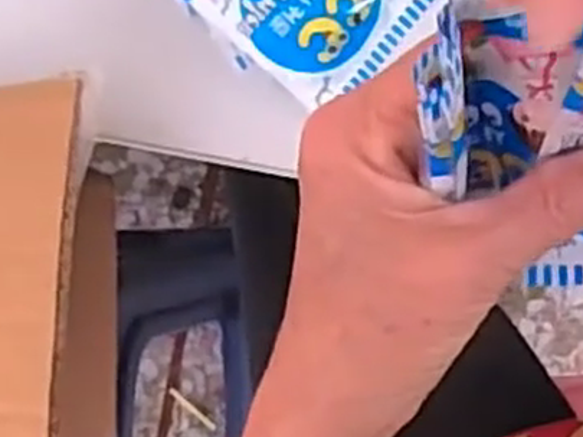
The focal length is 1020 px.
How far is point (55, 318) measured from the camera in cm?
36.8

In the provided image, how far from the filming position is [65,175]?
374mm

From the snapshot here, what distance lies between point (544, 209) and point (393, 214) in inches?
1.55

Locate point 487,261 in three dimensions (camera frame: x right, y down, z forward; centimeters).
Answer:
(5.1, 1.1, 26.1)

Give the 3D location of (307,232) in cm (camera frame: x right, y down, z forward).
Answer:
(0.5, 0.4, 28.0)

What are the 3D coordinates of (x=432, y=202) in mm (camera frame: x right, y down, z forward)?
(37, -4, 268)

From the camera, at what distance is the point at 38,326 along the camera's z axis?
0.368m

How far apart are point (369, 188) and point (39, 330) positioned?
0.155m

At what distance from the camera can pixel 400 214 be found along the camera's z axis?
268 mm

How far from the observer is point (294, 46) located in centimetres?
40.2

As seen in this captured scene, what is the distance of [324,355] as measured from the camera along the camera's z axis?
0.270 m

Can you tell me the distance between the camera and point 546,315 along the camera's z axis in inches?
40.63

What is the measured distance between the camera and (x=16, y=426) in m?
0.369

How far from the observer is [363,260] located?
0.876 ft

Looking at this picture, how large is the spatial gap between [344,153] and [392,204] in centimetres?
1.8
